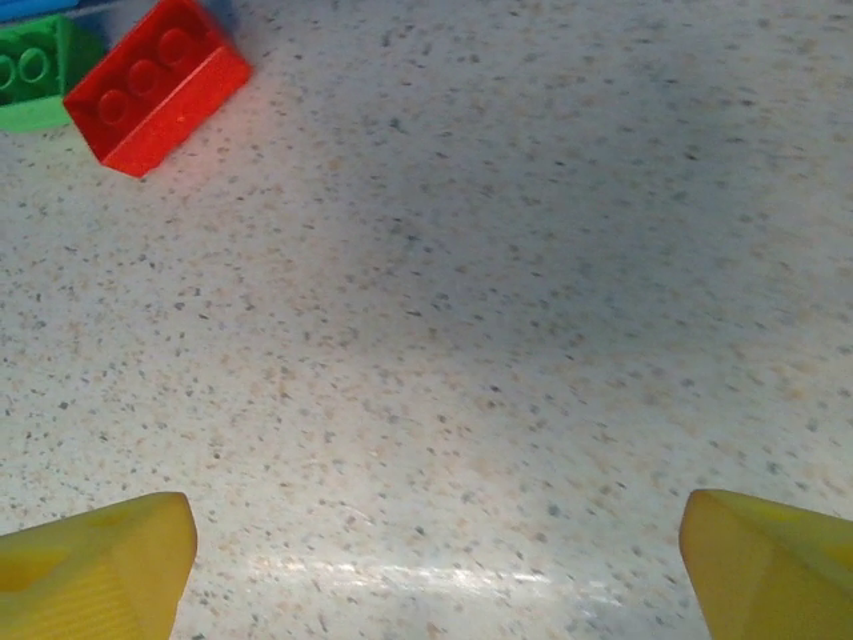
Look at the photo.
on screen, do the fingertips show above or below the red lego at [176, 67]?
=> Below.
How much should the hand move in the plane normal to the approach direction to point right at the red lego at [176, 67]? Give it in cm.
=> Left 9.1 cm, up 7.3 cm.
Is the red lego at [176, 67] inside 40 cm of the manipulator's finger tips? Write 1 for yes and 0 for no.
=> 1
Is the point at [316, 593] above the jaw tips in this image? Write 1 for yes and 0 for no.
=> 0.
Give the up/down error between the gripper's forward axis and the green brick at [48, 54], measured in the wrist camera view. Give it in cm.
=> Up 7.8 cm.
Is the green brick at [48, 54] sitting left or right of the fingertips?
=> Left.
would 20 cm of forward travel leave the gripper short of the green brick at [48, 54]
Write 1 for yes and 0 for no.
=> 0
